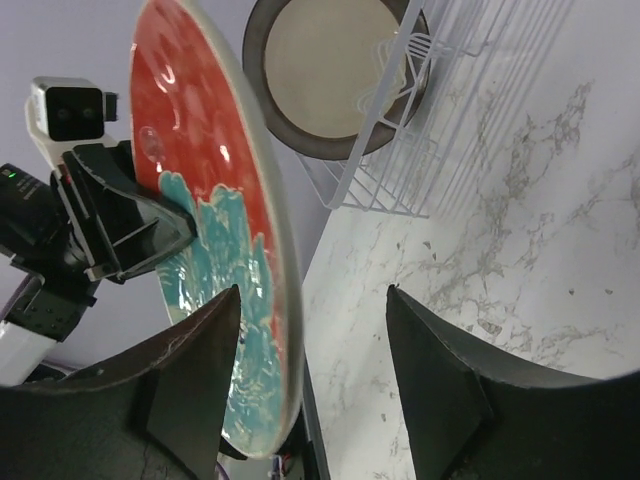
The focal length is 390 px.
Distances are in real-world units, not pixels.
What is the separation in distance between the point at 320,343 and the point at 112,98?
1.476 feet

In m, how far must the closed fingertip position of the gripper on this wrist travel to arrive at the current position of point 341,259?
0.484

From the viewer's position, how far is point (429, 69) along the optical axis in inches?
19.53

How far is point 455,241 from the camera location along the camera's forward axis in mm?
365

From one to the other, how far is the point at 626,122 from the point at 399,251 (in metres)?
0.256

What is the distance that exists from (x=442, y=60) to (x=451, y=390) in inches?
19.53

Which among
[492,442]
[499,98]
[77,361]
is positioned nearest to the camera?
[492,442]

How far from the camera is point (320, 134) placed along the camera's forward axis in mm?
493

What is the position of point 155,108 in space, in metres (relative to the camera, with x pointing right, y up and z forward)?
(-0.091, 0.074, 0.218)

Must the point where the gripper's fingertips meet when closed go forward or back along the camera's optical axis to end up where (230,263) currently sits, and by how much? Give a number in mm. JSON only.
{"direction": "forward", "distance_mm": 52}

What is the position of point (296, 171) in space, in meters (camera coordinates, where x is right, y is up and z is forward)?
(-0.042, 0.135, 0.764)

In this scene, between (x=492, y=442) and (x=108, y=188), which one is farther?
(x=108, y=188)

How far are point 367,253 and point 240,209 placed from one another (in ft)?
1.271

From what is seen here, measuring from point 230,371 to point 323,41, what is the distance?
1.430 feet

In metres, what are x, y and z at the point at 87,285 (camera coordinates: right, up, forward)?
(-0.222, -0.043, 0.374)

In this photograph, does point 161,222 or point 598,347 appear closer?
point 598,347

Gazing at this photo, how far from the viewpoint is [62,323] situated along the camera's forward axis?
37.8 cm

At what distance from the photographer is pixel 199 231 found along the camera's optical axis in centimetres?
23.5

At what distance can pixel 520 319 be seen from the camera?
273 millimetres

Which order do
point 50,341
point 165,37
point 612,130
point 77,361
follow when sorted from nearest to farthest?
1. point 165,37
2. point 612,130
3. point 50,341
4. point 77,361

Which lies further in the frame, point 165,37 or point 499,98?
point 499,98

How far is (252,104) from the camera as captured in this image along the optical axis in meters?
0.111

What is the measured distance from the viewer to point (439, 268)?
14.90 inches

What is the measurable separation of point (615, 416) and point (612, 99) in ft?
0.937

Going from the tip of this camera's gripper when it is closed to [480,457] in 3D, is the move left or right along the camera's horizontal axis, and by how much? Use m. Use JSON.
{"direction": "right", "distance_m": 0.030}

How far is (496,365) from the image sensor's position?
74 millimetres

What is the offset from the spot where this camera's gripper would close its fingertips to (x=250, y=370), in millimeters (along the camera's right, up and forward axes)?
(-30, -40, 35)
